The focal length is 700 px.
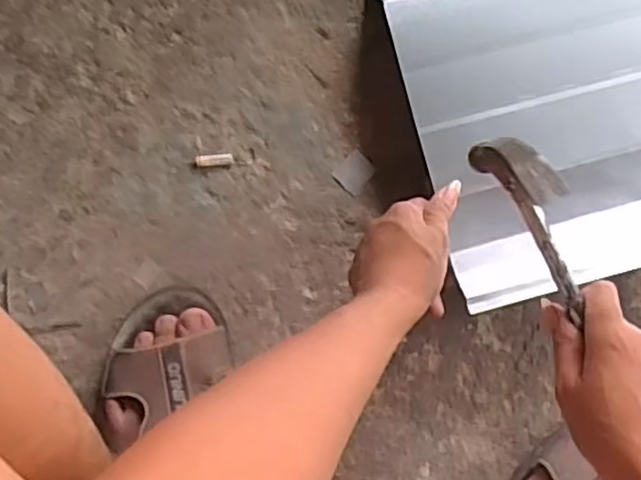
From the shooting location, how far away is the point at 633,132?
576 mm

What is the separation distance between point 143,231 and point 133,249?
1.7 centimetres

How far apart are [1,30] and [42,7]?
39mm

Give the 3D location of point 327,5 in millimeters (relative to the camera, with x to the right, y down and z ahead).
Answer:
(6, -207, 613)

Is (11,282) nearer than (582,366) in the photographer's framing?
No

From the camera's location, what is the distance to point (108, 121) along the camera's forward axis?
0.61m

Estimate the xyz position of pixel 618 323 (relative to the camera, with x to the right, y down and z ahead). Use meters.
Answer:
(0.193, 0.054, 0.442)

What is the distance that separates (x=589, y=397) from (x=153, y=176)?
391 millimetres

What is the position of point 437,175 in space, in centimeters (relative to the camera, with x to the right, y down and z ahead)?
(9.7, -5.3, 57.2)

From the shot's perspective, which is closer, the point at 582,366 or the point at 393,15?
the point at 582,366

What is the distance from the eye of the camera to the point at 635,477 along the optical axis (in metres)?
0.41

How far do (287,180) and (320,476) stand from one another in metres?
0.32

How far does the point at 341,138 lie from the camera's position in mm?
609

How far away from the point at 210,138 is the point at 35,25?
17.7 centimetres

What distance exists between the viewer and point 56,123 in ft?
2.00

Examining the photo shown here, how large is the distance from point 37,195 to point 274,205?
0.652 feet

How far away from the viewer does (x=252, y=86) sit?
2.014 feet

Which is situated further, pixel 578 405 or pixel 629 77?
pixel 629 77

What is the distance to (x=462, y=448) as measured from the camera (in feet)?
1.98

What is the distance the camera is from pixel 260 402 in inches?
12.88

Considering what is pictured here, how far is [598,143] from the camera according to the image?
57.9cm
